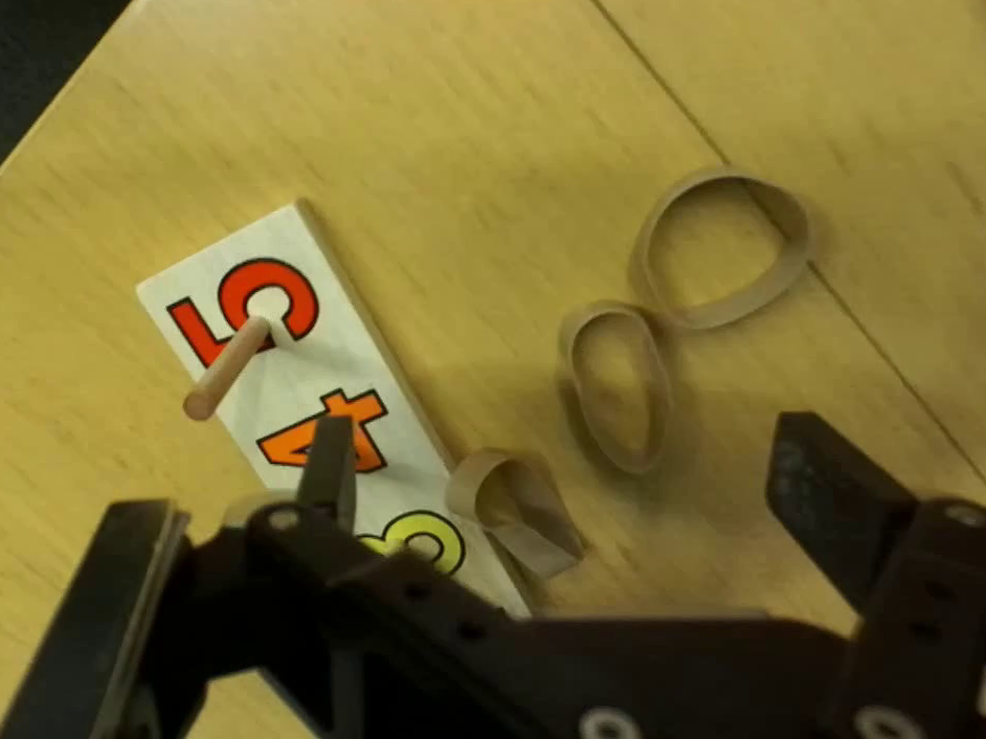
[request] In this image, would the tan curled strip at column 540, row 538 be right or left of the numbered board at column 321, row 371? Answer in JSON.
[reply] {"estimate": "right"}
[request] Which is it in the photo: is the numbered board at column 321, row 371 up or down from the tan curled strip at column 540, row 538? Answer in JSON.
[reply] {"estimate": "up"}
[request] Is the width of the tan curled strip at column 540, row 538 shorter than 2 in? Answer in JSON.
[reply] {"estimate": true}
